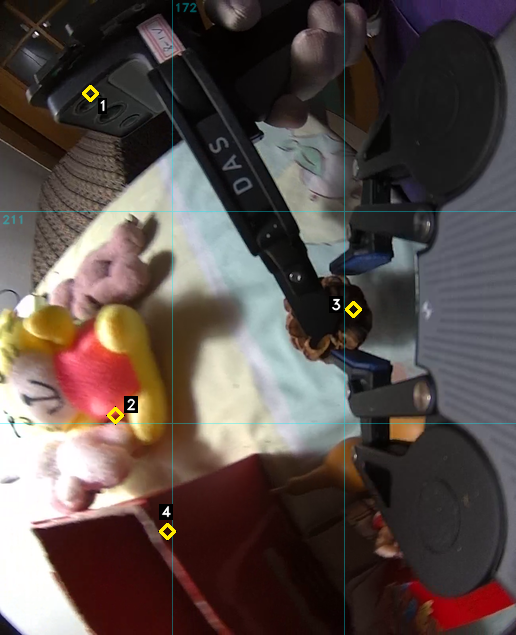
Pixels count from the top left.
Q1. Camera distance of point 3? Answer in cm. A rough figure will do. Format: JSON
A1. {"answer_cm": 15}

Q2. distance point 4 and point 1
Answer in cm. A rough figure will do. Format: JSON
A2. {"answer_cm": 22}

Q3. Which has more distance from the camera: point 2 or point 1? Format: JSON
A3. {"answer": "point 2"}

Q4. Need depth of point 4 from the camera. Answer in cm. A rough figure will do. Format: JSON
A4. {"answer_cm": 11}

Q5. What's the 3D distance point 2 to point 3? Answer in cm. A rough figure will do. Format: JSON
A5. {"answer_cm": 22}

